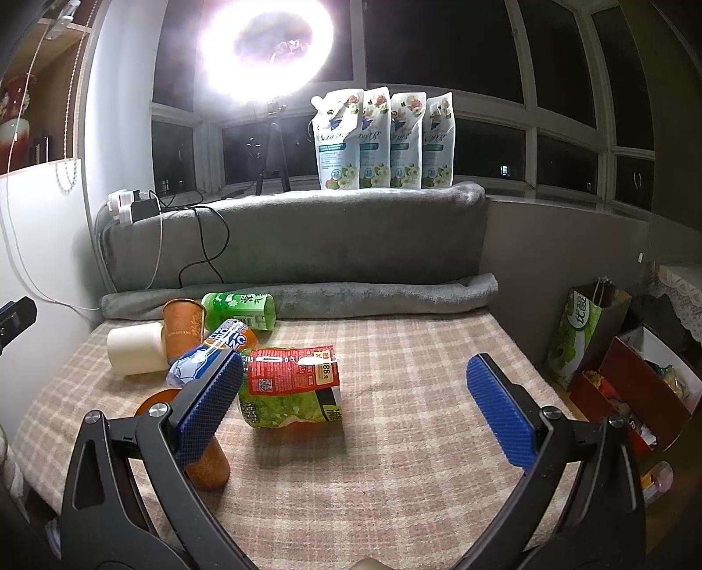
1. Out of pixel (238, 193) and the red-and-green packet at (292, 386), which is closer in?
Looks like the red-and-green packet at (292, 386).
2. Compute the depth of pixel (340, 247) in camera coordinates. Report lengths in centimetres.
Close to 45.6 centimetres.
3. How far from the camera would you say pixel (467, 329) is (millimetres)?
It's roughly 392 millimetres from the lens.
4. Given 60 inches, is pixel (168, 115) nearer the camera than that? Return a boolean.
true
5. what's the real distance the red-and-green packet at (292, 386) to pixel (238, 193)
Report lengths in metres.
Close to 1.080 metres.
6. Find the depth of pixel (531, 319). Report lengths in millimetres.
Around 532 millimetres.
